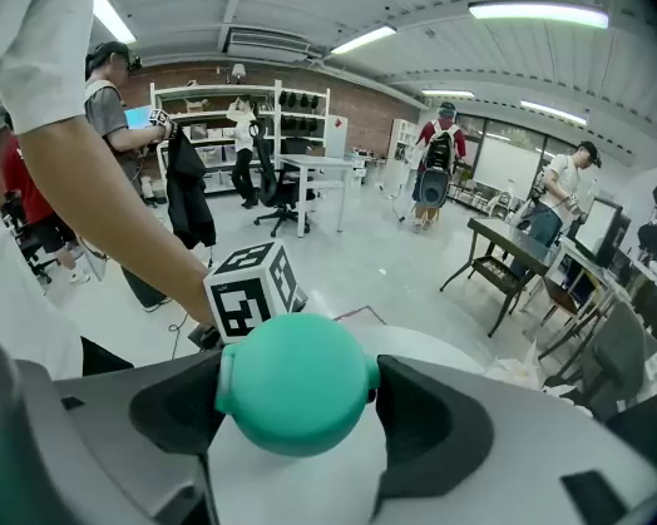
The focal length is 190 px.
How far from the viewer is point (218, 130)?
2516 millimetres

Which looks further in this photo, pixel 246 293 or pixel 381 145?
pixel 381 145

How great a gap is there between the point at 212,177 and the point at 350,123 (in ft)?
11.498

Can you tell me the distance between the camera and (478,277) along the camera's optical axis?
1844 mm

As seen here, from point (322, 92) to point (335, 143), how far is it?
129.2 centimetres

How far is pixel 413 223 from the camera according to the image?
2.889 m

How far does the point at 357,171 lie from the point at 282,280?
492.4 centimetres

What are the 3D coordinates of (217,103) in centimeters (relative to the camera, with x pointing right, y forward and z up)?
(-191.6, 249.2, 293.1)

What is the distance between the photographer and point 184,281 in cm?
17.1

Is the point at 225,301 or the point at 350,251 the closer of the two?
the point at 225,301

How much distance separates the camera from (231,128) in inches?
102.08

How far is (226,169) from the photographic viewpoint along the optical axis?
2.887 metres

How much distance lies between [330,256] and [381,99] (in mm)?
5098

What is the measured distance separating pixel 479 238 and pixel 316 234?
2790 millimetres

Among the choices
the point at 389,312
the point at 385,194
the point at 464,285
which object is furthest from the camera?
the point at 385,194

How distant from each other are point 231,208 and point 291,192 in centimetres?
128.0

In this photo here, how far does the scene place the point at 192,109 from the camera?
2.060 m

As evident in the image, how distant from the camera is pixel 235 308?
0.490ft

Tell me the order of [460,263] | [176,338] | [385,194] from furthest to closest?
1. [385,194]
2. [460,263]
3. [176,338]

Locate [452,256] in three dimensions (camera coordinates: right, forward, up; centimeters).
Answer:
(151.2, 217.3, 7.5)

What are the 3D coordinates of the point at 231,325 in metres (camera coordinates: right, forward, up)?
(-0.086, 0.153, -0.057)

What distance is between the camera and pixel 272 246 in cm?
18.0
